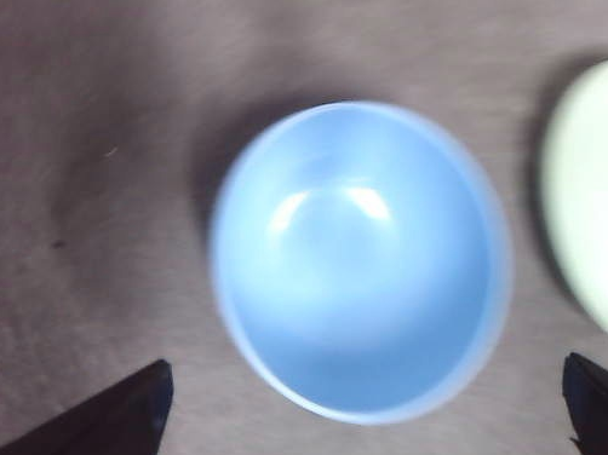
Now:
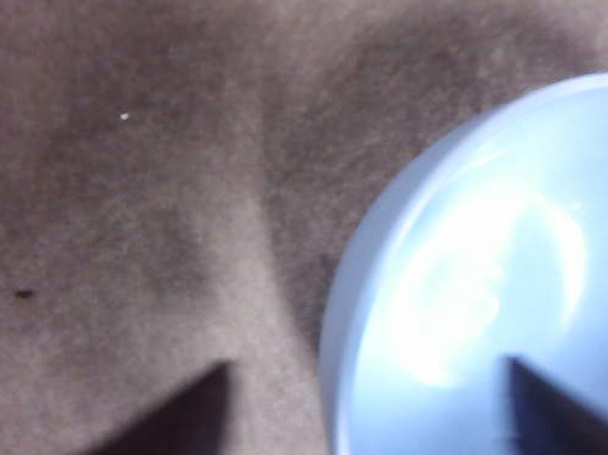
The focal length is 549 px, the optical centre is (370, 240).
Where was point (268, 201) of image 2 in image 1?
[193, 196]
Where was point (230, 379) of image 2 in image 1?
on the gripper
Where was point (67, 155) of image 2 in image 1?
[82, 172]
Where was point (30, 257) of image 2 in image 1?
[62, 224]
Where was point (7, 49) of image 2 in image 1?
[53, 121]
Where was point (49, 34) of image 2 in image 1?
[74, 113]
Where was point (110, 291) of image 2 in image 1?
[105, 244]
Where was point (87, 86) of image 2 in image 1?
[93, 137]
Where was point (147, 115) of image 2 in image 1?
[124, 151]
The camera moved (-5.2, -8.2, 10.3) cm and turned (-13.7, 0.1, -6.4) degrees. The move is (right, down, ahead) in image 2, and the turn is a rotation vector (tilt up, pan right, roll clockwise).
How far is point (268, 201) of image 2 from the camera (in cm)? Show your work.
Same point in image 1: (193, 196)
Lens distortion: small
With the camera's turn undone = (193, 196) rotated by (13.7, -0.1, 6.4) degrees = (196, 38)
Parallax in y = 38 - 201 = -163 px
Pixels from centre = 38 - 240 = -202 px
Depth = (focal length * move down - pixels from centre * move ahead) / parallax = (549 * (-8.2) - (-202) * 10.3) / (-163) = (-4501.8 - (-2080.6)) / (-163) = -2421.2 / (-163) = 14.9 cm
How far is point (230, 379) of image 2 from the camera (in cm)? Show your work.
Same point in image 1: it moves with the camera, so can't triangulate
Depth: about 11.3 cm
